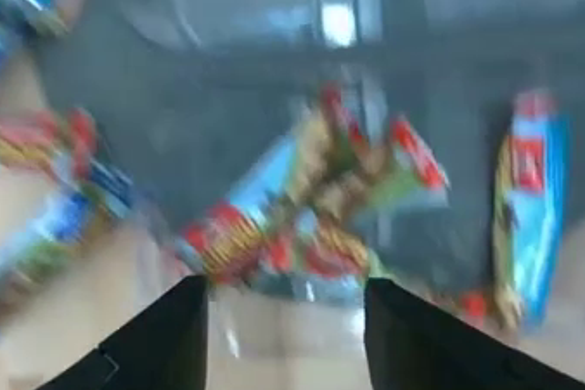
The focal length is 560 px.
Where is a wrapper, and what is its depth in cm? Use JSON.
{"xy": [532, 153], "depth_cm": 28.0}
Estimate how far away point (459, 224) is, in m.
0.31
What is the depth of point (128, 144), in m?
0.31
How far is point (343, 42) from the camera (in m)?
0.30
